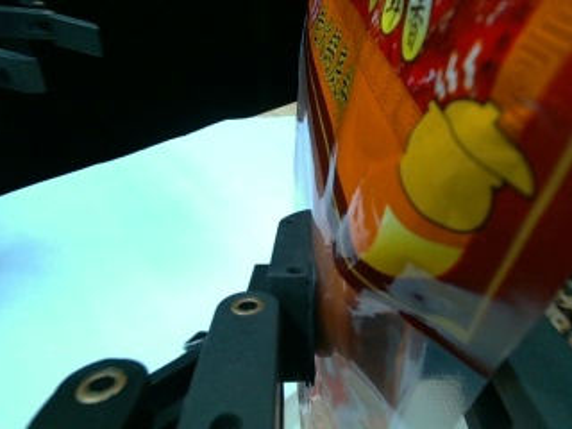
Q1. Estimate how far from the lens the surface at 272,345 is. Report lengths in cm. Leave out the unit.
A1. 6.4

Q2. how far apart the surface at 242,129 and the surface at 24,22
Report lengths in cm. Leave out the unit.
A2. 35.8

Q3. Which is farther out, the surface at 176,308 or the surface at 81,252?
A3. surface at 81,252

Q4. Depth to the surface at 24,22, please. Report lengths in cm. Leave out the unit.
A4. 32.6

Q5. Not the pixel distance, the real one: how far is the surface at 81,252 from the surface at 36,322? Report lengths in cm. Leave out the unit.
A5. 9.0

